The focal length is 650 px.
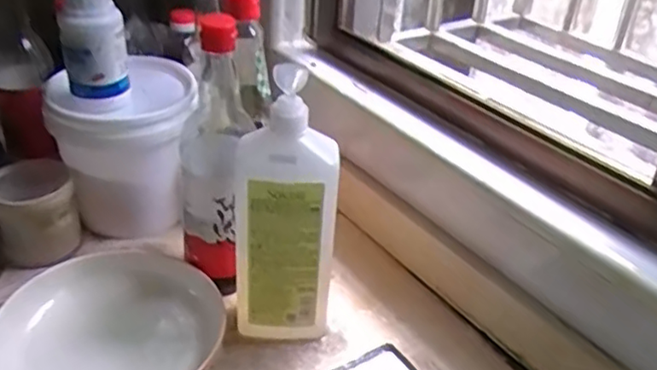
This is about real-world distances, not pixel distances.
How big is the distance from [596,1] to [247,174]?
7.805ft

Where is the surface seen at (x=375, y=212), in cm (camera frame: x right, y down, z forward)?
(5.7, 3.4, 79.6)

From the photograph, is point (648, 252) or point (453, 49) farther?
point (453, 49)

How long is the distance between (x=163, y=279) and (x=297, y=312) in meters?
0.139

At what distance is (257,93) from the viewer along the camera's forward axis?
677mm

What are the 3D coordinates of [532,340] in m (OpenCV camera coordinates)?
(0.191, 0.146, 0.611)

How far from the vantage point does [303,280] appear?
0.588 metres

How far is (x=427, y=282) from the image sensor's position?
2.271 feet

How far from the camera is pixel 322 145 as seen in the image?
0.543 meters

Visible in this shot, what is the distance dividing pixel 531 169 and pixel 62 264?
46.9 centimetres

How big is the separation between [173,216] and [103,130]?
0.132m

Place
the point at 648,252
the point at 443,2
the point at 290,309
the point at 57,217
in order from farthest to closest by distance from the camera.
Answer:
the point at 443,2 > the point at 57,217 > the point at 290,309 > the point at 648,252

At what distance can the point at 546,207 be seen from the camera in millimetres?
582

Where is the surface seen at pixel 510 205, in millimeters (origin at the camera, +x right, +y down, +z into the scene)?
(165, 19, 593)

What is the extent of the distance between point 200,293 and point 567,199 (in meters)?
0.341

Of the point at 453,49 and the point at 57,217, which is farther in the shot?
the point at 453,49

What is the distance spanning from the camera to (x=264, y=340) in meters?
0.628

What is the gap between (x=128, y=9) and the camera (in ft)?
2.651

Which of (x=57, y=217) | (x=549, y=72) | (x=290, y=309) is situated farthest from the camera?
(x=549, y=72)

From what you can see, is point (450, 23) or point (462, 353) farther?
point (450, 23)

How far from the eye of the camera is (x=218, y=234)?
617 millimetres

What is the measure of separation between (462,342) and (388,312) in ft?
0.259

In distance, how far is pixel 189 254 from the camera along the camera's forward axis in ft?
2.147
